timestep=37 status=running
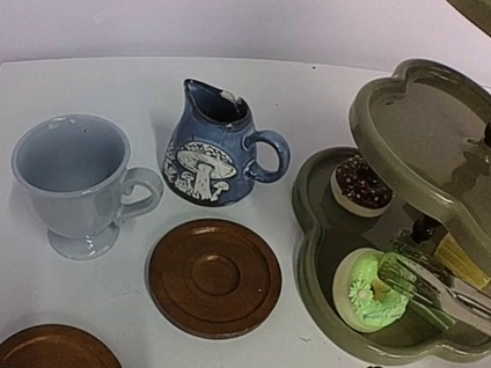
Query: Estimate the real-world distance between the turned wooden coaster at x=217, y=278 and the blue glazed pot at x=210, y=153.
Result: around 0.107 metres
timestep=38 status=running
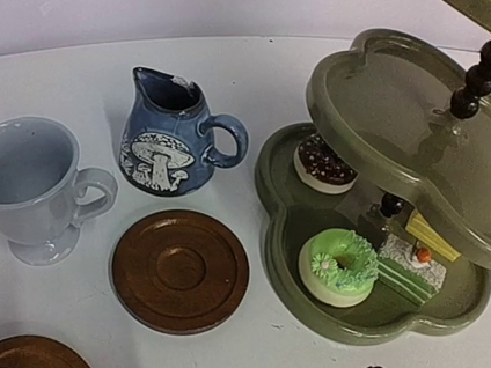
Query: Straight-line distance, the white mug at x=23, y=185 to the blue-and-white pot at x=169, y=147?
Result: around 0.127 metres
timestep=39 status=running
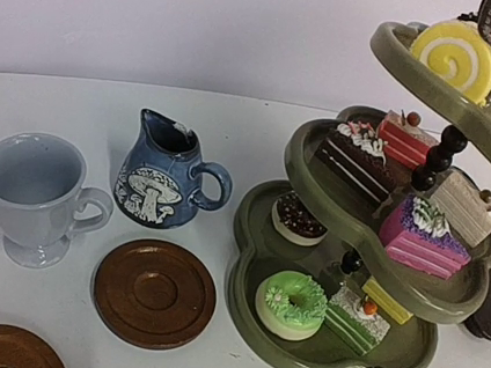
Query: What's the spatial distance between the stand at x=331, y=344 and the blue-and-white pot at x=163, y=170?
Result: around 0.232 metres
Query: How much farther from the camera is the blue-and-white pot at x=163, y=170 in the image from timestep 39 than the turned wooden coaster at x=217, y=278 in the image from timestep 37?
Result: 0.049 metres
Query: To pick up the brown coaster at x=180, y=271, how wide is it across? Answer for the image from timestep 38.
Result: around 0.110 metres
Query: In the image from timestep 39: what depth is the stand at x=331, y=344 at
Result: around 0.342 metres
